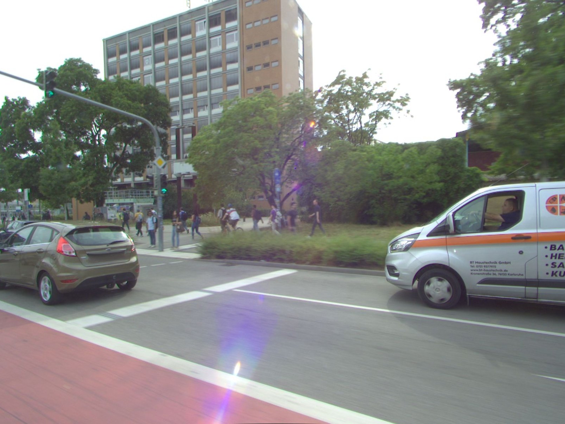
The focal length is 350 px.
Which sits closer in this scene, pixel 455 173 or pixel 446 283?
pixel 446 283

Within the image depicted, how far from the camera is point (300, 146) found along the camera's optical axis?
23384 mm

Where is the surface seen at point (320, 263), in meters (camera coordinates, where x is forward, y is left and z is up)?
(10.02, -1.11, -1.44)

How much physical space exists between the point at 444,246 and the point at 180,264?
26.4 feet

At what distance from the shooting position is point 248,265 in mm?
10575

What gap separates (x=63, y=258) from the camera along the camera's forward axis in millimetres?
5805

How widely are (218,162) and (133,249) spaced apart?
36.1ft

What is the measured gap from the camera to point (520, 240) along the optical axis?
199 inches

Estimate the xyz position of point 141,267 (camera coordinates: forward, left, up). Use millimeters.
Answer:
(6547, 2699, -1012)

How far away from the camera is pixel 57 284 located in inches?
229

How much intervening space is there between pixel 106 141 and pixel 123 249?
41.6 metres

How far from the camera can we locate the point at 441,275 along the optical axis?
5.58 m

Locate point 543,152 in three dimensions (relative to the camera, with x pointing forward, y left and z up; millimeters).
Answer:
(7514, -5565, 1207)

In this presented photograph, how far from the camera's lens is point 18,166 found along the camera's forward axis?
4034cm

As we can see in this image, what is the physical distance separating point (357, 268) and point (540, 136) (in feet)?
16.7

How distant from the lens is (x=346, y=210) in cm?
2611

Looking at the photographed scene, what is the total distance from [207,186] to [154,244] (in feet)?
16.0

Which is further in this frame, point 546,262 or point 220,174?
point 220,174

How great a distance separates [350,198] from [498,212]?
20.7 metres

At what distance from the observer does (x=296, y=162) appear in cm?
2094

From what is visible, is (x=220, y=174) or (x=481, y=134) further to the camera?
(x=220, y=174)

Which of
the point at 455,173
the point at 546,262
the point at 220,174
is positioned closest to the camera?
the point at 546,262

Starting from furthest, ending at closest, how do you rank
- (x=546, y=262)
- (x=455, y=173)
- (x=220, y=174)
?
(x=455, y=173)
(x=220, y=174)
(x=546, y=262)
